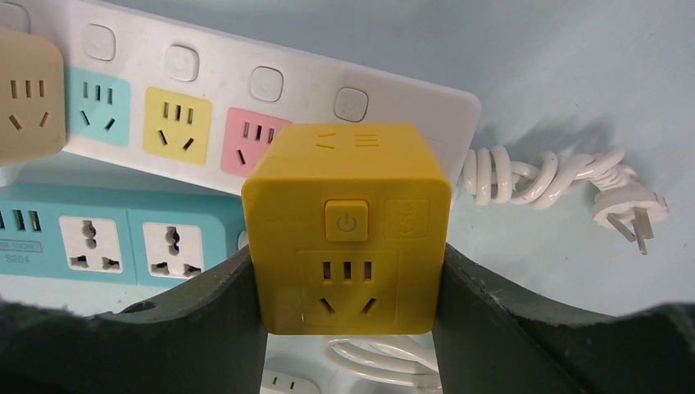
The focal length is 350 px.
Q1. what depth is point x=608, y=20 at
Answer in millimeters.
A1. 176 millimeters

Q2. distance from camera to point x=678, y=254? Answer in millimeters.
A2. 210 millimeters

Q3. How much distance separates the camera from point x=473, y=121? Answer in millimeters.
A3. 169 millimeters

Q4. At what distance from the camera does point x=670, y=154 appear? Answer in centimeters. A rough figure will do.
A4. 19 centimeters

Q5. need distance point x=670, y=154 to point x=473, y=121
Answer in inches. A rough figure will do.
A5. 5 inches

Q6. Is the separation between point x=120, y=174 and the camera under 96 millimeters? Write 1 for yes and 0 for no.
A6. 0

